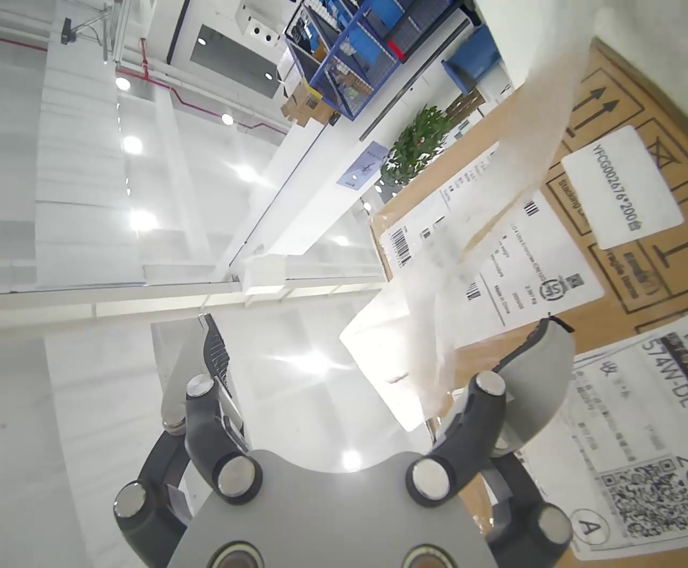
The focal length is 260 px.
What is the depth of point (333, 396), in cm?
414.8
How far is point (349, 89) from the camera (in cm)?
278.7
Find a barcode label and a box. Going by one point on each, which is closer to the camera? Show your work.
Barcode label: at (400, 243), depth ≈ 19.1 cm
Box: at (304, 105), depth ≈ 278.4 cm
Compare the depths: 19.1 < 278.4
Answer: barcode label
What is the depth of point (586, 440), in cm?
10.8
